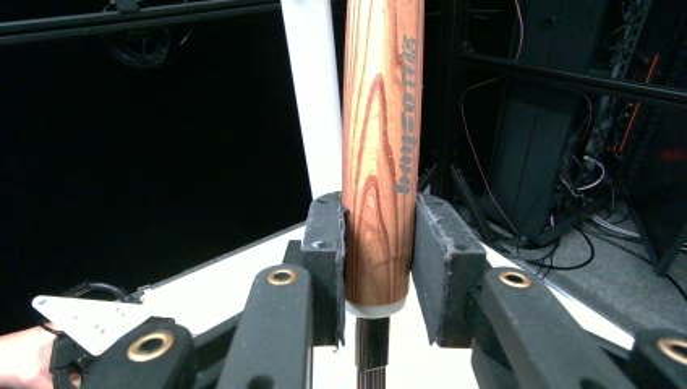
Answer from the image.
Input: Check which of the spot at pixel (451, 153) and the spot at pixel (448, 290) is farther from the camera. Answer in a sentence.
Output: That's the spot at pixel (451, 153).
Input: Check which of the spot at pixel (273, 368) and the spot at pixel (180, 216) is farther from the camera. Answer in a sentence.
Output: That's the spot at pixel (180, 216).
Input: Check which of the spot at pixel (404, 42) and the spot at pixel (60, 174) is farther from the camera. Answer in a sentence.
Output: That's the spot at pixel (60, 174).
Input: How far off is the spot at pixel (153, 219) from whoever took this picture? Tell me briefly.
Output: Estimated at 1083 millimeters.
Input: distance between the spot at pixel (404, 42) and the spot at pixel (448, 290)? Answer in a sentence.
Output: That's roughly 59 millimeters.
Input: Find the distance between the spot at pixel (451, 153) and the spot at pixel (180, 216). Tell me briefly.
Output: Somewhere around 1096 millimeters.
